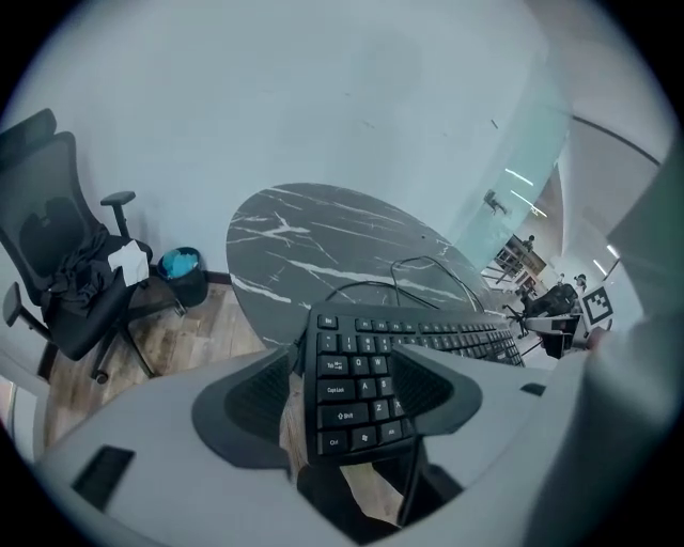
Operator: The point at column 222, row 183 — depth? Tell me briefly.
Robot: 50.5 centimeters, roughly.
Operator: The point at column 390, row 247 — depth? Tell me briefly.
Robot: 37.1 centimeters, roughly.
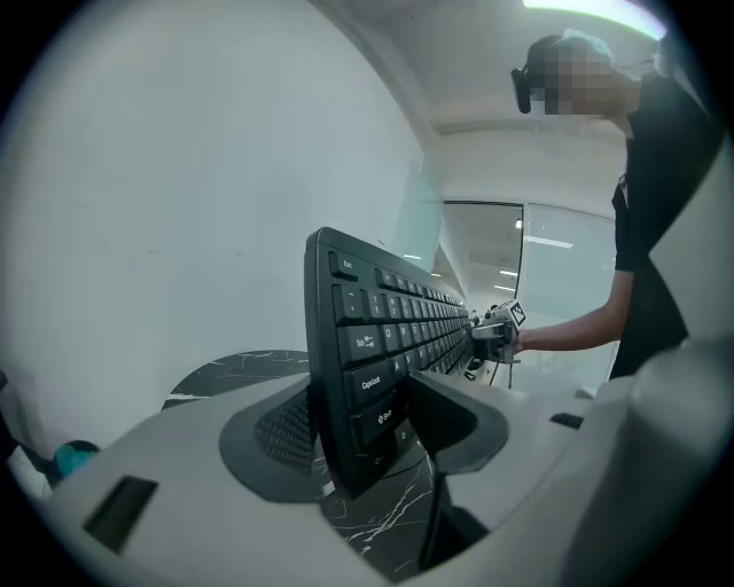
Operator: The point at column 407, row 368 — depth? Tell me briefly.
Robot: 11.5 centimeters, roughly.
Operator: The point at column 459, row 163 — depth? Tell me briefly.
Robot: 171.5 centimeters, roughly.
